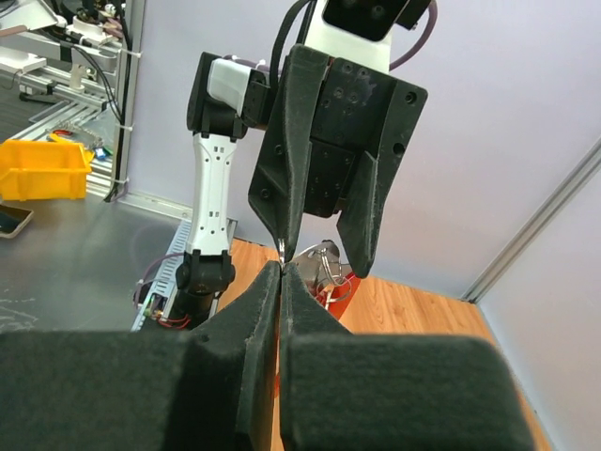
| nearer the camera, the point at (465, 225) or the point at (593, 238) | point at (593, 238) |
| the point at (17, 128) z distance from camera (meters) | 2.285 |
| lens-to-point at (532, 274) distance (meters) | 0.909 |
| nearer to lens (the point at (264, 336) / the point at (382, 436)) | point at (382, 436) |
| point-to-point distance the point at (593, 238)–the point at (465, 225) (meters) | 0.264 |
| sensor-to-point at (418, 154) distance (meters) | 0.843 |
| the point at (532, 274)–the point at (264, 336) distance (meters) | 1.030 |
